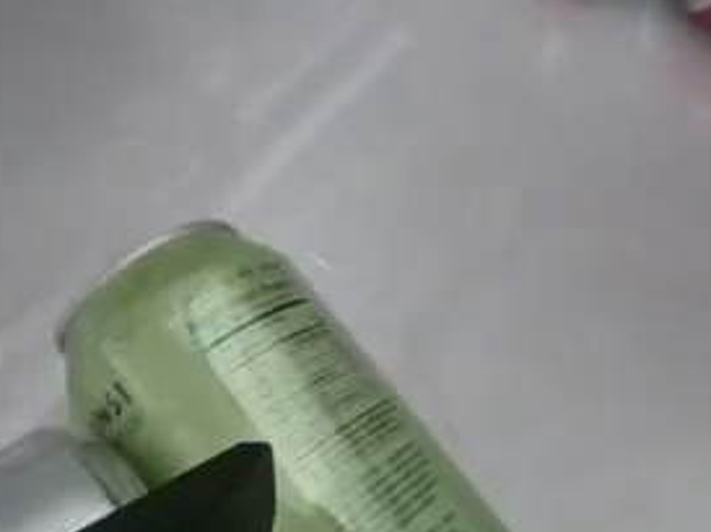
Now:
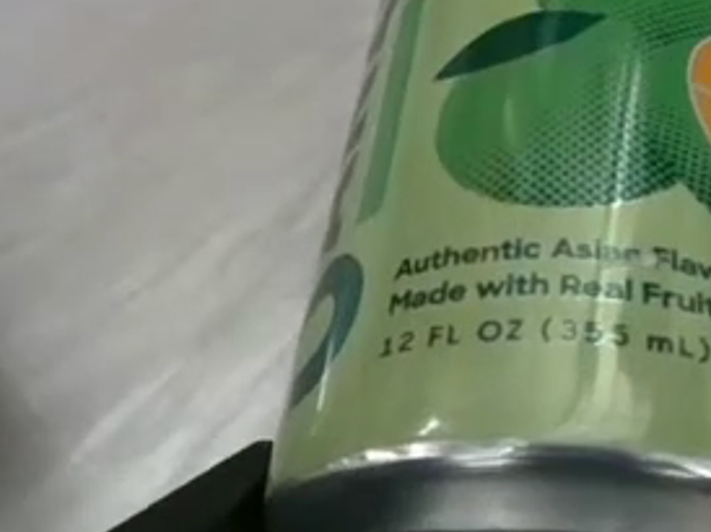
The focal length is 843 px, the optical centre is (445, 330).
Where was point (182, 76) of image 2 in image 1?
hidden
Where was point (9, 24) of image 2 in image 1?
[37, 218]
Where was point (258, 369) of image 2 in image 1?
hidden
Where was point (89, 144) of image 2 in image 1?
hidden
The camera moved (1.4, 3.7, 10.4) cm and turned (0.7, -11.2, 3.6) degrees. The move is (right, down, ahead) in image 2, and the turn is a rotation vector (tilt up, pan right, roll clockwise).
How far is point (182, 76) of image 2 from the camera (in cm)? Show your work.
Match in image 1: hidden, so can't triangulate
Depth by eye ≈ 16.6 cm
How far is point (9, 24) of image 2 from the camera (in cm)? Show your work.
Match in image 1: (37, 218)
Lens distortion: small
Without the rotation = (37, 218) rotated by (-0.7, 11.2, -3.6) degrees = (220, 255)
Shift in y = 255 - 24 = 231 px
Pixels from centre = 255 - 330 = -75 px
Depth = (focal length * move down - pixels from centre * move ahead) / shift = (843 * 3.7 - (-75) * 10.4) / 231 = (3119.1 - (-780)) / 231 = 3899.1 / 231 = 16.9 cm
